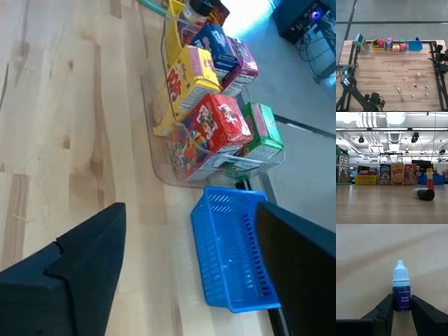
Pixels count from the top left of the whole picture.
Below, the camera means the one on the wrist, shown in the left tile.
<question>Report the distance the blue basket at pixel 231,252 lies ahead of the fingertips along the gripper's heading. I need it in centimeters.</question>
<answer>27.0 cm</answer>
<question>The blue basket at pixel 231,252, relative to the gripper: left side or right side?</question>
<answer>Right</answer>
